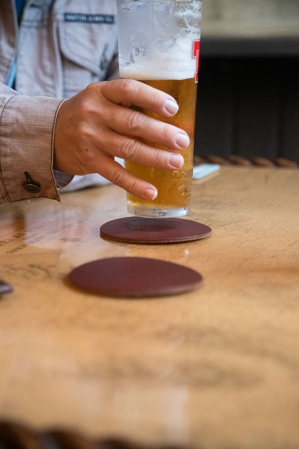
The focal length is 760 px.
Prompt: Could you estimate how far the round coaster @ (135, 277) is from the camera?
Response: The depth is 57 cm.

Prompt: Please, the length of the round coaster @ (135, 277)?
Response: Best guess, 10 cm.

